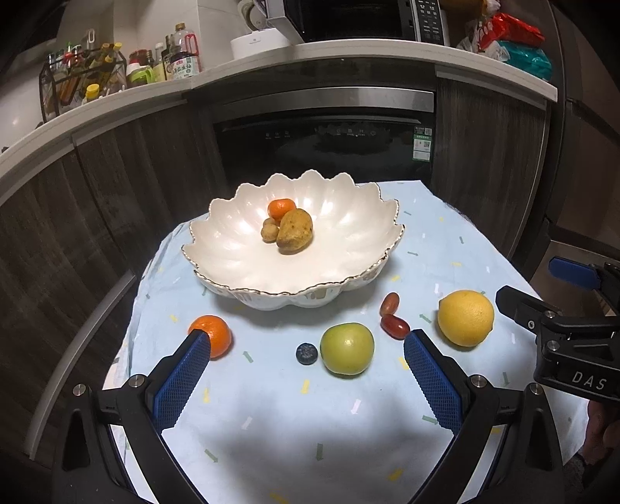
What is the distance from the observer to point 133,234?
44.6 centimetres

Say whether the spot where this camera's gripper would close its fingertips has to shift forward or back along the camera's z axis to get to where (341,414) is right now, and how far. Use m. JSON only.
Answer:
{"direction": "forward", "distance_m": 0.041}

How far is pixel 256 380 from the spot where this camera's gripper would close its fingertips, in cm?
11.6

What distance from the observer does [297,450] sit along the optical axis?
0.491ft

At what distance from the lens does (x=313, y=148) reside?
1.814 ft

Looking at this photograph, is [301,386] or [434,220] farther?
[434,220]

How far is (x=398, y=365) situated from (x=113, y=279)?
1.828 feet

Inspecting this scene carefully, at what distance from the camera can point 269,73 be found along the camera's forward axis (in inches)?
17.22

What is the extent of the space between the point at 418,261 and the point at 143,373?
373mm

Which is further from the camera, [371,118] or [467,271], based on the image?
[371,118]

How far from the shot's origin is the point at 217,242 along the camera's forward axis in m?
0.332

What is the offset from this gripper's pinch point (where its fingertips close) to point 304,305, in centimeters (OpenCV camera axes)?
(-0.2, 0.5, 9.5)

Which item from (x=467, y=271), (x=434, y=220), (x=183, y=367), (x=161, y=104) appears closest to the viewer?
(x=183, y=367)

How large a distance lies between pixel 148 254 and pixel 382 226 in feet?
1.739

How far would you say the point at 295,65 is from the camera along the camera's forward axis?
41.0cm

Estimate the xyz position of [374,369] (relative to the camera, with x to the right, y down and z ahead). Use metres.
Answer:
(0.063, 0.098, 0.201)

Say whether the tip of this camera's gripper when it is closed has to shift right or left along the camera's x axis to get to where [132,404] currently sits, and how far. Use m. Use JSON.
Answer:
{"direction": "left", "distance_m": 0.055}

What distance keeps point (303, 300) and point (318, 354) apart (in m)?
0.057

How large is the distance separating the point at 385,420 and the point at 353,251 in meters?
0.219

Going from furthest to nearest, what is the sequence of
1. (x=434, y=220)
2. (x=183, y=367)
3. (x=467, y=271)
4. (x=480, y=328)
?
(x=434, y=220) > (x=467, y=271) > (x=480, y=328) > (x=183, y=367)

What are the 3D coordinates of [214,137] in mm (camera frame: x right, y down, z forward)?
(-272, -373, 595)

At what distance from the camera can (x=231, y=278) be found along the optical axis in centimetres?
29.0

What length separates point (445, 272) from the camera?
0.906 ft

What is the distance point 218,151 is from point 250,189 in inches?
14.06

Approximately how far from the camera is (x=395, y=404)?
0.170 m

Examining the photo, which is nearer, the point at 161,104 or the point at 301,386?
the point at 301,386

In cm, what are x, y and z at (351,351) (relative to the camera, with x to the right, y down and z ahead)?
(3.6, 7.0, 18.0)
